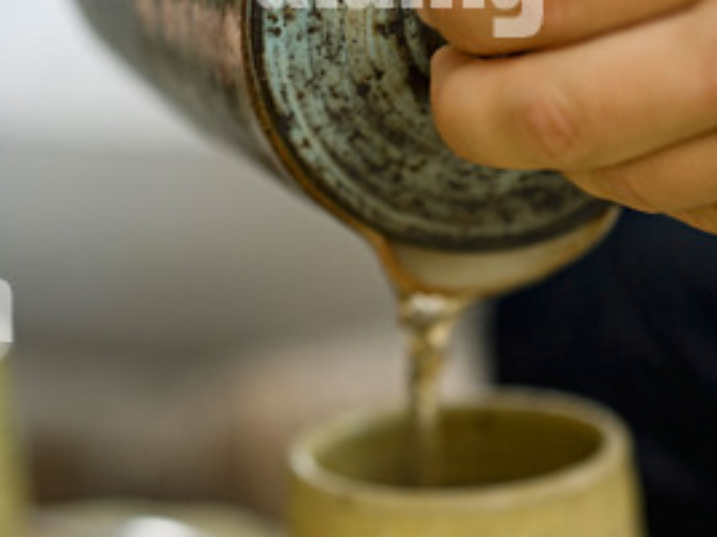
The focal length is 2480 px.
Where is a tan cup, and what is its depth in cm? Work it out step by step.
Position in the image: (480, 498)
Opposite edges: (290, 500), (638, 484)
Apparent span = sqrt((638 - 290)^2 + (500 - 484)^2) = 348 px
Real span: about 8.4 cm
Distance from the camera = focal length * real span / apparent span = 2480 * 8.4 / 348 = 59.9 cm
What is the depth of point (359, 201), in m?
0.517
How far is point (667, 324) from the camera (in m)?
0.842
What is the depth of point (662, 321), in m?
0.843
